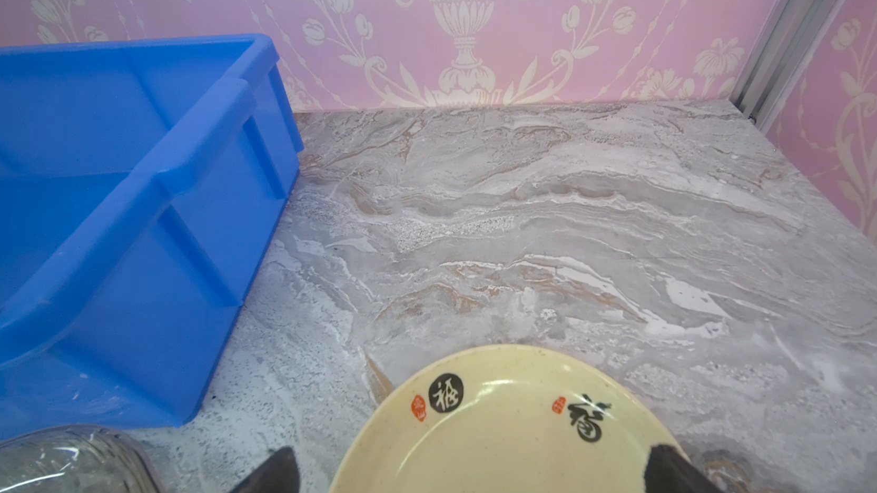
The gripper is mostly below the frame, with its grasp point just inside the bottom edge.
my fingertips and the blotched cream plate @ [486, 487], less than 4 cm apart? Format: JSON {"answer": false}
